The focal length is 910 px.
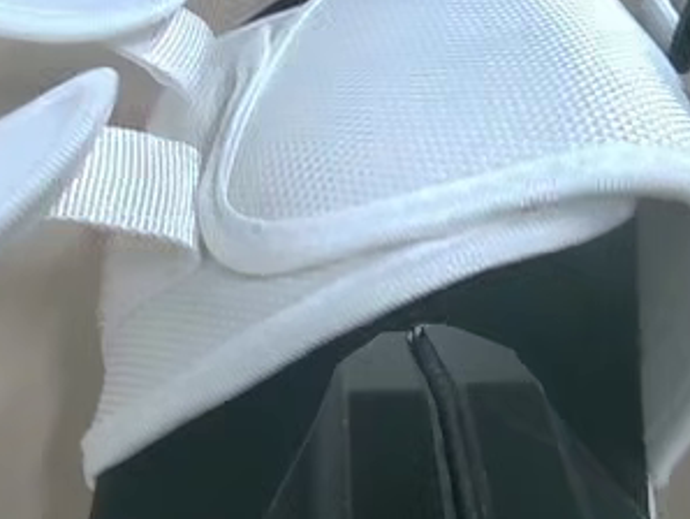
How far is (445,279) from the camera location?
11.2 cm

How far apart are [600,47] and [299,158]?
0.04m

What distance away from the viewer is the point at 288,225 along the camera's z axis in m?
0.12

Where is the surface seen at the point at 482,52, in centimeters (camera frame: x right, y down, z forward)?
(2.0, -3.0, 13.5)

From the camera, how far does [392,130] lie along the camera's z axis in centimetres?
12.7

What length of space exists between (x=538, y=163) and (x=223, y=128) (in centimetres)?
6.1

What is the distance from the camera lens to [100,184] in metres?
0.13

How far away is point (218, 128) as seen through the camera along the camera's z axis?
15.7 centimetres

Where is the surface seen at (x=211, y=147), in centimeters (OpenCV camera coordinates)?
(-2.2, -1.9, 15.4)

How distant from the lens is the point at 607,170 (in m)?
0.11

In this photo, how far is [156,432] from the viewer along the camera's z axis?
0.12 meters

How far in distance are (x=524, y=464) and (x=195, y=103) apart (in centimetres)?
11.6

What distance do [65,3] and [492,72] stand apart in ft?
0.26

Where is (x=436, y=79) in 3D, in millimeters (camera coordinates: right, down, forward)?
(13, -26, 133)

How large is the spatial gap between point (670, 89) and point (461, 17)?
35mm

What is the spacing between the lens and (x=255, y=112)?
15.0 centimetres

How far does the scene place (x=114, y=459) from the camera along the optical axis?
0.13 m
